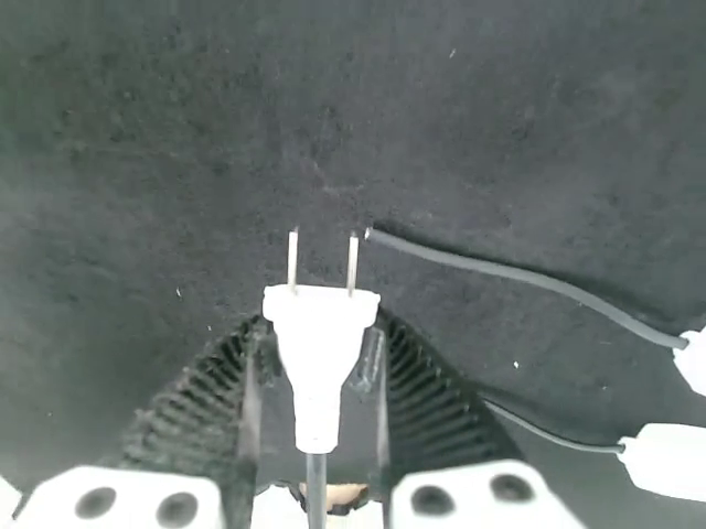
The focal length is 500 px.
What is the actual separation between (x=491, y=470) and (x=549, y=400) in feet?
0.54

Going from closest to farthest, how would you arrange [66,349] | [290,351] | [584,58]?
[290,351] < [584,58] < [66,349]

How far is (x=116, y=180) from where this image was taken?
0.574ft

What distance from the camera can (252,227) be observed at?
0.18 meters

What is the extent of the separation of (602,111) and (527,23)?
0.121 feet

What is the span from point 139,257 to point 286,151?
74mm

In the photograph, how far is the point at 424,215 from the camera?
0.580 feet

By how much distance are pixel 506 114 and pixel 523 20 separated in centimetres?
2.7

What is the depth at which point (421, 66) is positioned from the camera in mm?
150

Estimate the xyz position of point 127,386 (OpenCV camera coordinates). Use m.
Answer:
(-0.101, 0.060, 0.232)

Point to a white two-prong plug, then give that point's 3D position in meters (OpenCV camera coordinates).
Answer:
(319,315), at (-0.006, 0.014, 0.117)

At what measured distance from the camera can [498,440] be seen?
0.286 ft

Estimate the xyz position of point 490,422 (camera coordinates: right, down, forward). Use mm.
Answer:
(26, 30, 91)

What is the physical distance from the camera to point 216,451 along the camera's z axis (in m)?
0.09

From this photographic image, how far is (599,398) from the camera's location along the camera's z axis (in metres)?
0.22

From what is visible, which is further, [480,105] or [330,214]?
[330,214]

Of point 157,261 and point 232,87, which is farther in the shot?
point 157,261

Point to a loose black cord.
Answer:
[519,277]

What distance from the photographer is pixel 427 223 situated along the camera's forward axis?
0.18 meters
